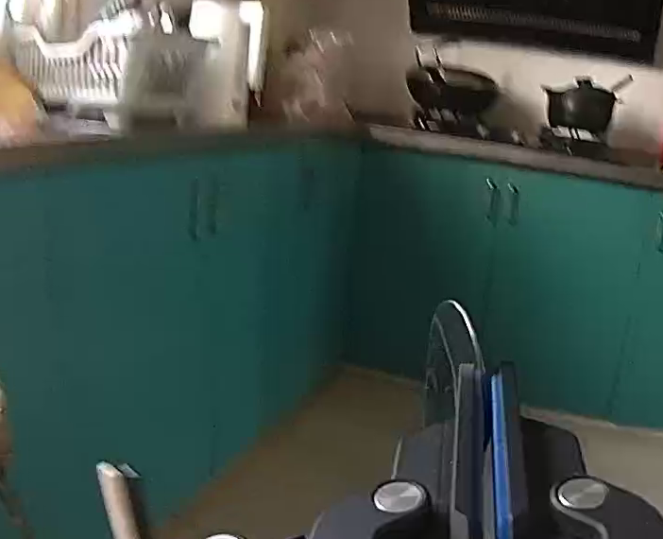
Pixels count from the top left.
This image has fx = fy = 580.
**Between the point at (572, 221) and the point at (328, 153), what's the distance? (Unit: feet)**
approximately 2.3 ft

**Between the point at (607, 18) and the point at (467, 175), what's the distance? (Unit: feet)**
approximately 2.5 ft

**Between the point at (55, 232) and the point at (111, 229), what's the distance? (Unit: feet)**
approximately 0.4 ft

**depth from camera for the point at (147, 305)
(Unit: feet)**
approximately 3.2 ft

**The point at (607, 18) is how far from the camera? (Unit: feet)**
approximately 5.3 ft

